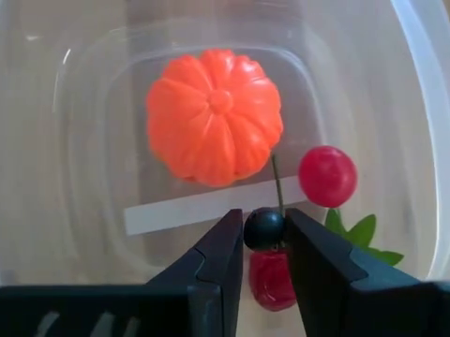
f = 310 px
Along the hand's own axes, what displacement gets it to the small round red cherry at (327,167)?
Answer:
Right 1in, up 0in, forward 1in
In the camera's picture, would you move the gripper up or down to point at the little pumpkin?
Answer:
Up
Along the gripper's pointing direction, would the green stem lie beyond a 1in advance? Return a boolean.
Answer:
True
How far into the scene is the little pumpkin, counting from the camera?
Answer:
~4in
